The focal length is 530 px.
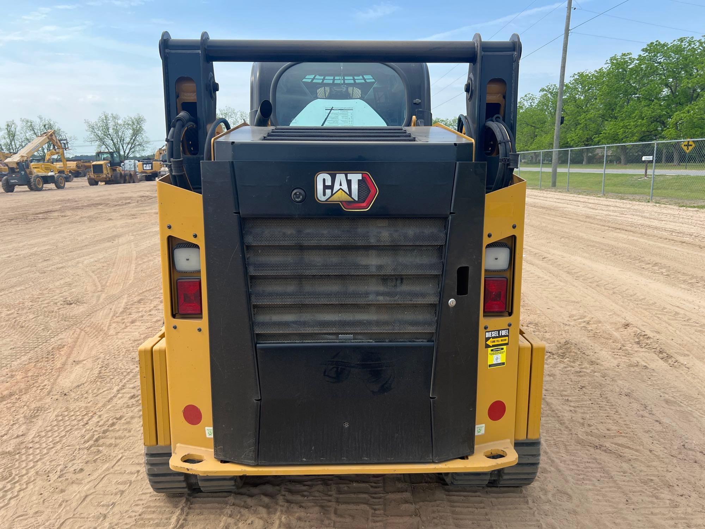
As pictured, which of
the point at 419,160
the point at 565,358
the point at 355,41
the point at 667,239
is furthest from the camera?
the point at 667,239

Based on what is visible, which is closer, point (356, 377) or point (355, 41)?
point (356, 377)

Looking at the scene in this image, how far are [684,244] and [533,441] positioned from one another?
954cm

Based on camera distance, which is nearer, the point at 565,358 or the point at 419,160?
the point at 419,160

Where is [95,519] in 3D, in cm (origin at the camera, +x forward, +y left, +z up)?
(288, 141, -140)

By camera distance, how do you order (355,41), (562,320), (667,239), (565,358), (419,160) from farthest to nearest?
(667,239), (562,320), (565,358), (355,41), (419,160)

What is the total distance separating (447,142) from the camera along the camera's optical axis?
2480mm

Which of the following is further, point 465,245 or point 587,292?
point 587,292

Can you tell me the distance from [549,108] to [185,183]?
75.6 m

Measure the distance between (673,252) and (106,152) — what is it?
42602 millimetres

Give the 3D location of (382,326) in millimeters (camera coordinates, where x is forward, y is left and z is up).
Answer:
(2523, -145, -297)

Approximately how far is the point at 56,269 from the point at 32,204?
15.5 metres

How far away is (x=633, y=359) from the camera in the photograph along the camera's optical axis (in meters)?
5.22

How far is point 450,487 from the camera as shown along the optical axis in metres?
3.10

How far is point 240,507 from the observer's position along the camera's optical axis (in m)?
2.95

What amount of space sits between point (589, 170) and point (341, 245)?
1116 inches

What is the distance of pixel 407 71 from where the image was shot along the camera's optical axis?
4852mm

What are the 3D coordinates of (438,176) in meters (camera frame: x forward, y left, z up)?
(2.37, -0.39, 0.40)

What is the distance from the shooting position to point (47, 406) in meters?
4.34

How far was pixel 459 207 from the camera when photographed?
7.90 feet

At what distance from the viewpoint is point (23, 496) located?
3.12 metres

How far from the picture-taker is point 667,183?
1958 centimetres

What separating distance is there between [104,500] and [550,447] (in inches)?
113
